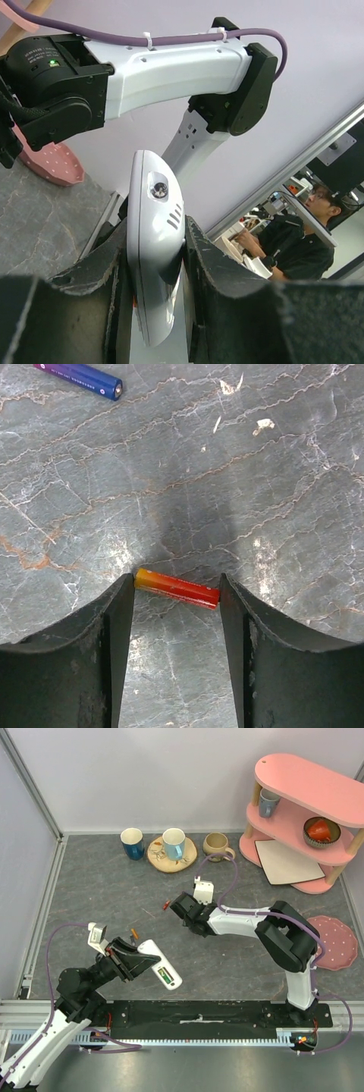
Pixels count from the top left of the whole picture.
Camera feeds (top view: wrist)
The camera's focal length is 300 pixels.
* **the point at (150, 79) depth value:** 275 mm
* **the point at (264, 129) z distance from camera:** 836 mm
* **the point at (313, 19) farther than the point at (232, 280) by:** 690 mm
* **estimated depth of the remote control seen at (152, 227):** 100 mm
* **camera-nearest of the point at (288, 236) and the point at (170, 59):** the point at (170, 59)
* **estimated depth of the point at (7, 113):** 220 mm
